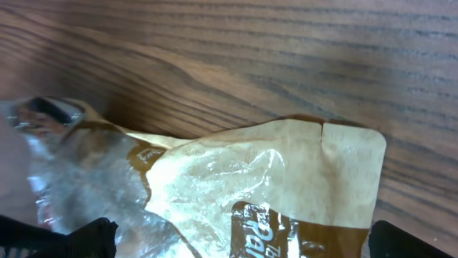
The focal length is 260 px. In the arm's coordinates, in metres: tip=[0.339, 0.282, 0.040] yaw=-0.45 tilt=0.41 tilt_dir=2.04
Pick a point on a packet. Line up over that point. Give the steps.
Packet: pixel (239, 205)
Spot straight below the gripper: (270, 200)
Error right in the image ~ -0.016 m
Error up in the image ~ -0.004 m
Image right, in the arm's axes = (cos(yaw), sin(yaw)) = (cos(-0.45), sin(-0.45)) = (0.900, -0.435)
Image up, in the arm's axes = (-sin(yaw), cos(yaw)) = (0.435, 0.900)
Move = error right * image right + error up * image up = -0.016 * (0.900, -0.435) + (-0.004) * (0.435, 0.900) = (-0.016, 0.003) m
Target = tip + move = (0.339, 0.282) + (-0.016, 0.003) = (0.323, 0.285) m
Distance to move = sqrt((-0.016)**2 + 0.003**2) = 0.016 m
Lined up already (within 0.02 m)? 0.016 < 0.02, so yes
